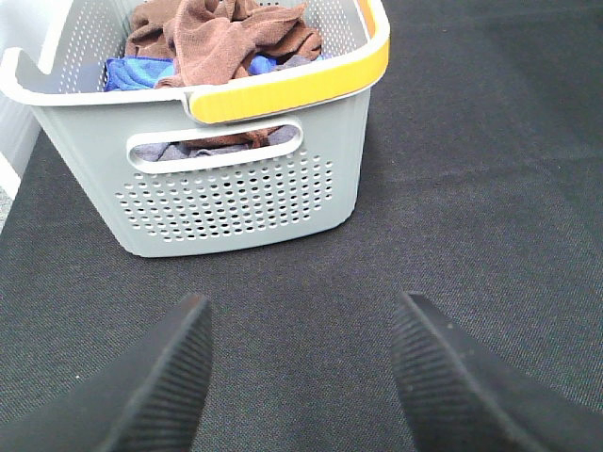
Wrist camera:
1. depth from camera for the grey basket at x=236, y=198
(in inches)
14.6 in or so.
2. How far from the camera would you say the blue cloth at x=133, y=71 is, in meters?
I'd say 0.489 m.
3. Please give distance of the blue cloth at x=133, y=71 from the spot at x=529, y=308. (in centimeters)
About 43.9 cm apart.
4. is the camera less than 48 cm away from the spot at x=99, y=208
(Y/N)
Y
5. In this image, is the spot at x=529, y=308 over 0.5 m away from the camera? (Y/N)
N
